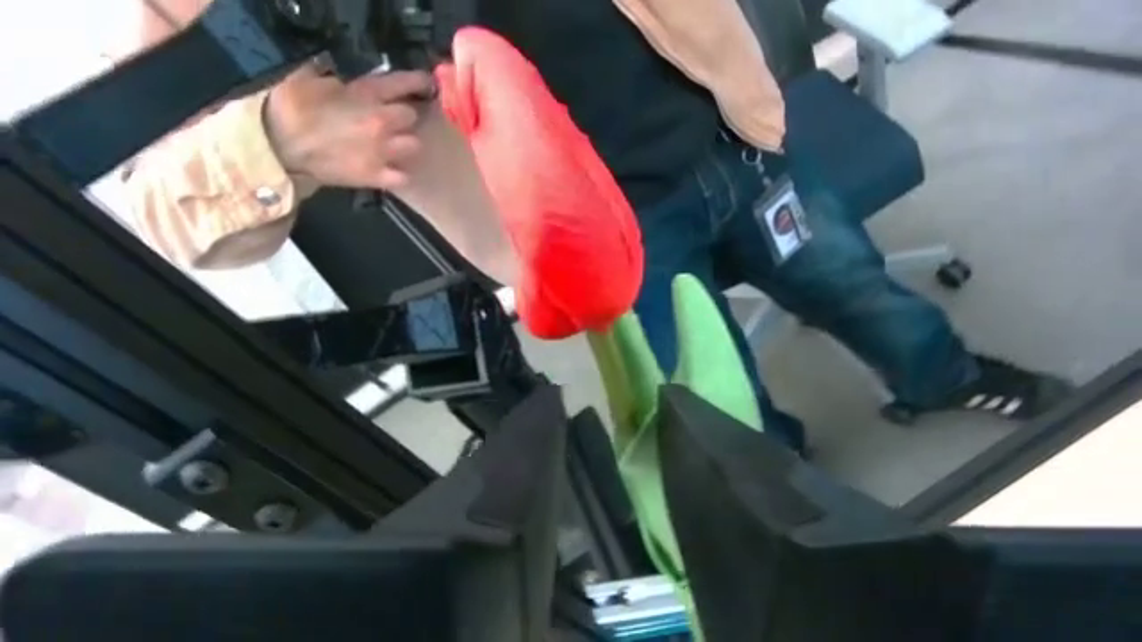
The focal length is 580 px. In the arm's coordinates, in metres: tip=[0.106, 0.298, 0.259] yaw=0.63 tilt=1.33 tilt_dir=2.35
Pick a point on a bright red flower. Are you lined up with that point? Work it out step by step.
Bright red flower: at (543, 197)
Spot straight below the gripper: (623, 417)
Error right in the image ≈ 0.009 m (measured parallel to the ground, though from here the point appears left of the landing spot)
Error up in the image ≈ 0.009 m
Image right, in the arm's axes = (cos(yaw), sin(yaw)) = (cos(0.63), sin(0.63)) = (0.808, 0.589)
Image up, in the arm's axes = (-sin(yaw), cos(yaw)) = (-0.589, 0.808)
Move = error right × image right + error up × image up = 0.009 × (0.808, 0.589) + 0.009 × (-0.589, 0.808) = (0.002, 0.013) m
Target = tip + move = (0.106, 0.298) + (0.002, 0.013) = (0.108, 0.311) m
Distance to move = √(0.002² + 0.013²) = 0.013 m
Lined up (within 0.02 m)? 0.013 < 0.02, so yes
